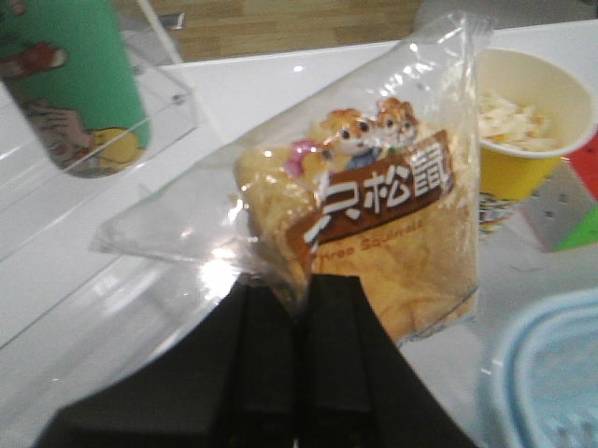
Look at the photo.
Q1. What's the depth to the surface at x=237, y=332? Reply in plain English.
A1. It's about 8.8 centimeters away.

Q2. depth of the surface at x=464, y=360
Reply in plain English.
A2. Looks like 42.0 centimeters.

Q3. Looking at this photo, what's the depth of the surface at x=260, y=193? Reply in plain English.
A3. 11.2 centimeters.

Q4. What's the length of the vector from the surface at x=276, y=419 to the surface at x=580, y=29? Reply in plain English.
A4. The distance is about 83.7 centimeters.

